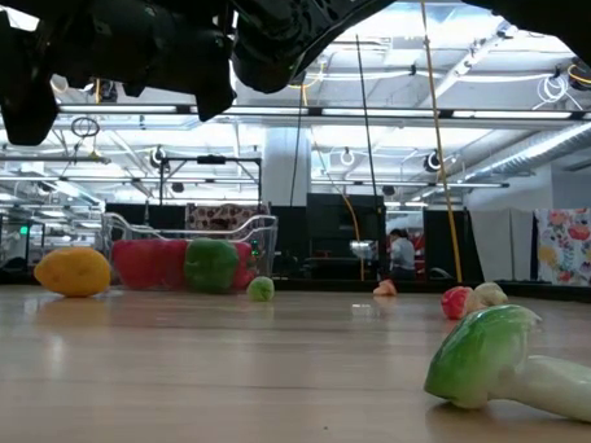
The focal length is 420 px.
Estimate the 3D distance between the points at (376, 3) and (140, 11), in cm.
19.3
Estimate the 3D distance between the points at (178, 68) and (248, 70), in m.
0.061
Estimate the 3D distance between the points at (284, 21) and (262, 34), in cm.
1.7
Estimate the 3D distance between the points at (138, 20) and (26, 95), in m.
0.101
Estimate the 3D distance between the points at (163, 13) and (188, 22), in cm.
2.0
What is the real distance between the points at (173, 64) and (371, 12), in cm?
18.1
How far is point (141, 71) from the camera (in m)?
0.288
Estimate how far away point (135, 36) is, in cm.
26.9
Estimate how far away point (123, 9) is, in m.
0.263
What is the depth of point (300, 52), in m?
0.309
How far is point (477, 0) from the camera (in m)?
0.401
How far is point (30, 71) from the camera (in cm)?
27.1
